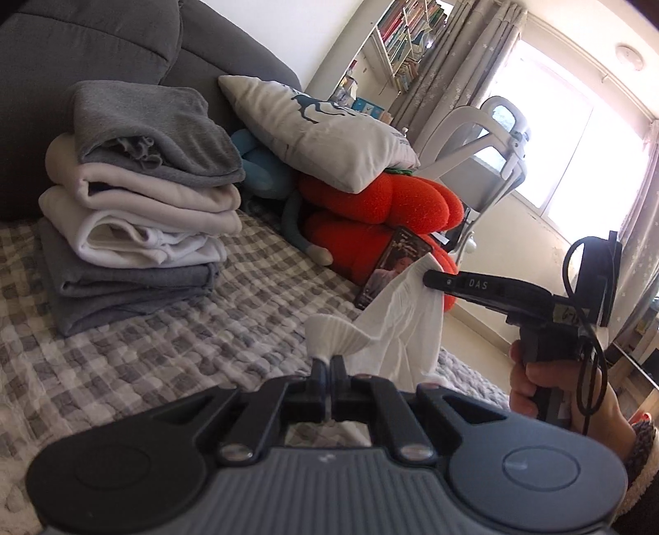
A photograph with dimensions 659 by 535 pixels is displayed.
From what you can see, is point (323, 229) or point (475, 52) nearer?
point (323, 229)

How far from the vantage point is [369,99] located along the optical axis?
195.1 cm

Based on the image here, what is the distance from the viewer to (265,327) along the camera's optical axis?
1.153 ft

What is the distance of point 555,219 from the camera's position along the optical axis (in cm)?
190.4

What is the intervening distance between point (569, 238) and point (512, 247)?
558 millimetres

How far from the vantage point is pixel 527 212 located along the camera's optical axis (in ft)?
6.49

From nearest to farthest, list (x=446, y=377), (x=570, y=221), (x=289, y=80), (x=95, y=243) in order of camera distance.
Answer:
(x=95, y=243) → (x=446, y=377) → (x=289, y=80) → (x=570, y=221)

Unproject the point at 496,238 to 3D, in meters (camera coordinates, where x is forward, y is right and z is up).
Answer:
(2.108, 1.331, 0.404)

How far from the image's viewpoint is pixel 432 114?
1.83 meters

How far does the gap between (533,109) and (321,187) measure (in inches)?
90.70

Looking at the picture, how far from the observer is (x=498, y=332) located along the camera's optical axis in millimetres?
2233

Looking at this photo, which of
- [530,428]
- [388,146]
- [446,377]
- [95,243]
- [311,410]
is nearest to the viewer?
[530,428]

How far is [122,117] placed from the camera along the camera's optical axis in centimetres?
17.5

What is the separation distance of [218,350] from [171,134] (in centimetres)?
22.6

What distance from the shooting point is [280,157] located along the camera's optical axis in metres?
0.55

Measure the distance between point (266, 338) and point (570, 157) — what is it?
267.6 centimetres

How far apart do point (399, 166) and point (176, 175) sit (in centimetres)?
54.8

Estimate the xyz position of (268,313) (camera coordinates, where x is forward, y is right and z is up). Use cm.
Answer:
(37.3, -7.0, -2.9)

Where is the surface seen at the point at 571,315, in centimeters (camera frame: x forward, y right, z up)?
(16.7, 17.4, -1.8)

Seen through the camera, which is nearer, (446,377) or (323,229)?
(446,377)

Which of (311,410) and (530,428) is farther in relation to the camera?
(311,410)

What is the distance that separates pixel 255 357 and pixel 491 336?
2419mm

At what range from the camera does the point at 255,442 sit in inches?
2.45
